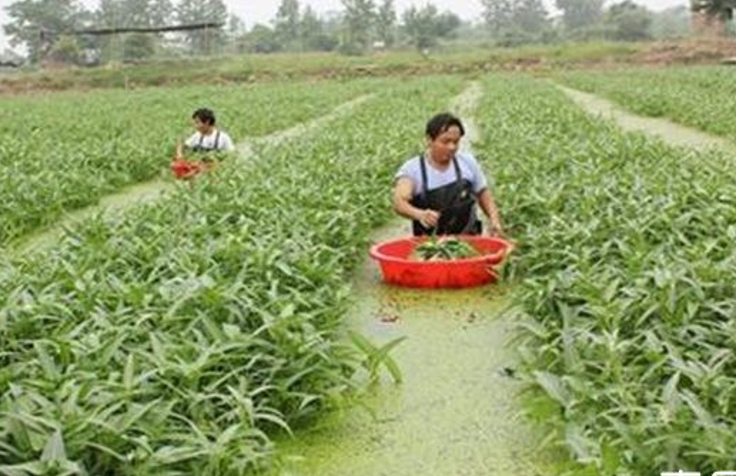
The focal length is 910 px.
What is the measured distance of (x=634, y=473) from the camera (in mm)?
2285

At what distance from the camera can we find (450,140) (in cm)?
495

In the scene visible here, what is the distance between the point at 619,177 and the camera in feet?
19.7

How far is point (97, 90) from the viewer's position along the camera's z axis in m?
34.5

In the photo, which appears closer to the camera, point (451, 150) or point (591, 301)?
point (591, 301)

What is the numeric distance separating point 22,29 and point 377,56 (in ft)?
110

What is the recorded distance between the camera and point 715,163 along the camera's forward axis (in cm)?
658

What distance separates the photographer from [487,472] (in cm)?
260

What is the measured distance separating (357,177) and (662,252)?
3338 mm

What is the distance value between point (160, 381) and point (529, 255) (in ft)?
7.50

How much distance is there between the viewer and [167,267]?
4.04 m

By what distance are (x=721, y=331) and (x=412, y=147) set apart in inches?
255

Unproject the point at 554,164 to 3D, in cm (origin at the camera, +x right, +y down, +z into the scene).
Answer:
(143, -56, 702)

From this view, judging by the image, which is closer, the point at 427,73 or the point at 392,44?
the point at 427,73

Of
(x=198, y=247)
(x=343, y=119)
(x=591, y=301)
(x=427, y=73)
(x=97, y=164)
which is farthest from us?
(x=427, y=73)

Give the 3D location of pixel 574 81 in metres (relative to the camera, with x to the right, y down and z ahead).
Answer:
(5.48, -4.16, 24.29)

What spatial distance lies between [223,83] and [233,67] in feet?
10.8

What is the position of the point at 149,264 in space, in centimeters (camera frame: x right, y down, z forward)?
(-100, 12, 416)

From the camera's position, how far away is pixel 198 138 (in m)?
8.41

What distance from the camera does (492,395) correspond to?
10.4 feet

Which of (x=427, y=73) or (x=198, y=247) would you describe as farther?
(x=427, y=73)

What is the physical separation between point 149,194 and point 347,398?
606 cm

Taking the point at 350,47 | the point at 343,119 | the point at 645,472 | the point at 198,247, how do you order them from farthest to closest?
the point at 350,47 → the point at 343,119 → the point at 198,247 → the point at 645,472
